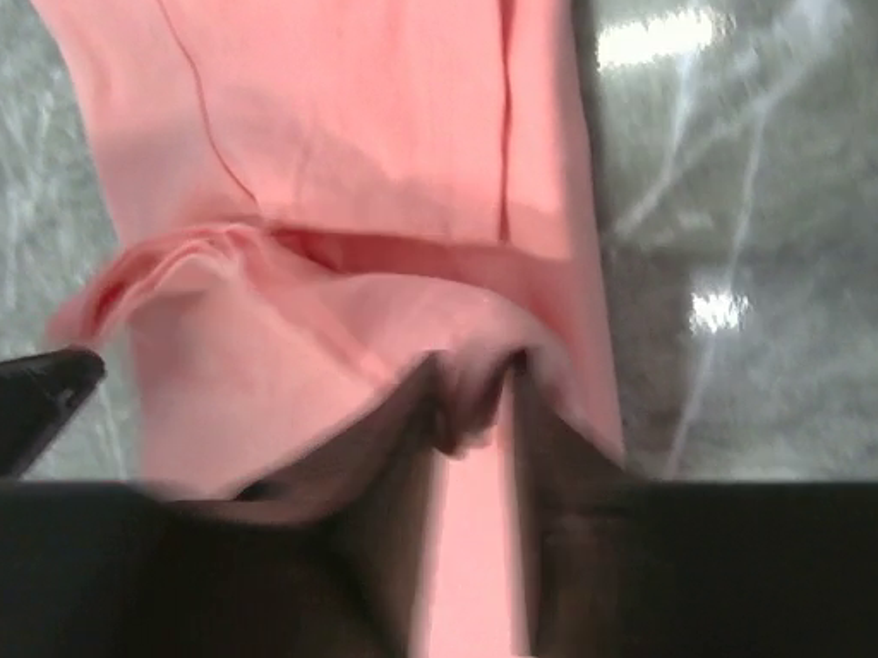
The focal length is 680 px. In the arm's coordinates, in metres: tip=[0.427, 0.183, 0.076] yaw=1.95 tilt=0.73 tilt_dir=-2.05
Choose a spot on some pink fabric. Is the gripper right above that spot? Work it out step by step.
Pink fabric: pixel (321, 65)
Going straight down, the gripper lands at: (561, 303)
Error right in the image ~ -0.085 m
Error up in the image ~ 0.062 m
Image right, in the arm's axes = (cos(yaw), sin(yaw)) = (cos(1.95), sin(1.95)) = (-0.370, 0.929)
Image up, in the arm's axes = (-sin(yaw), cos(yaw)) = (-0.929, -0.370)
Move = error right * image right + error up * image up = -0.085 * (-0.370, 0.929) + 0.062 * (-0.929, -0.370) = (-0.026, -0.102) m
Target = tip + move = (0.427, 0.183) + (-0.026, -0.102) = (0.401, 0.081) m
Length of the move = sqrt((-0.026)**2 + (-0.102)**2) = 0.105 m
Lined up (within 0.02 m)? 0.105 >= 0.02, so no
